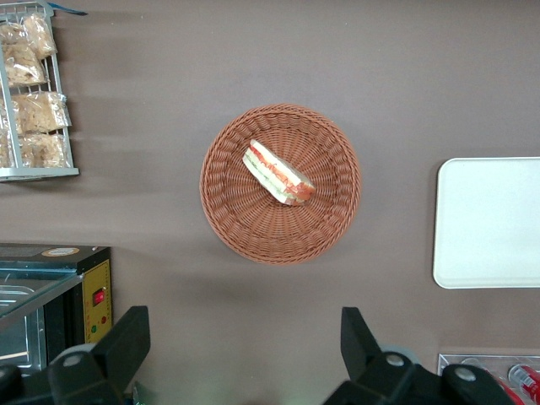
Operator: Determine the physical width of the basket. Measure in cm.
Robot: 29.4 cm.
Operator: If you measured from the camera, would the sandwich or the tray be closer?
Robot: The sandwich.
Operator: how wide would u say the sandwich is
Measure in cm.
Robot: 5.5 cm.
Operator: Estimate the real-world distance between the basket near column 278, row 245 and the tray near column 489, row 221. Measure in cm.
Robot: 42.9 cm.
Operator: How far into the scene is the basket, counting from the camera? Measure in cm.
Robot: 64.2 cm.
